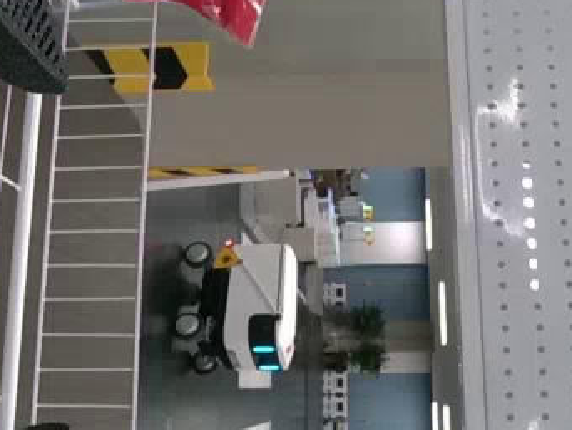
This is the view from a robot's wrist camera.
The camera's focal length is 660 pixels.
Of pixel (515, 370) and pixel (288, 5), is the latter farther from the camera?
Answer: Yes.
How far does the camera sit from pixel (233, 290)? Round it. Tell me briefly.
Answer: Roughly 4.1 metres from the viewpoint.
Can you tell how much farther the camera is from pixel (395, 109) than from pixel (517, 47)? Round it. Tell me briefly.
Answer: By about 1.4 metres.
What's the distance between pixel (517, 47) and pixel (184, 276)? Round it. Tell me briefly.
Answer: Estimated: 3.9 metres.
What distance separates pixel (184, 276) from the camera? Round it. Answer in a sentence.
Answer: The camera is 4.3 metres from pixel (184, 276).
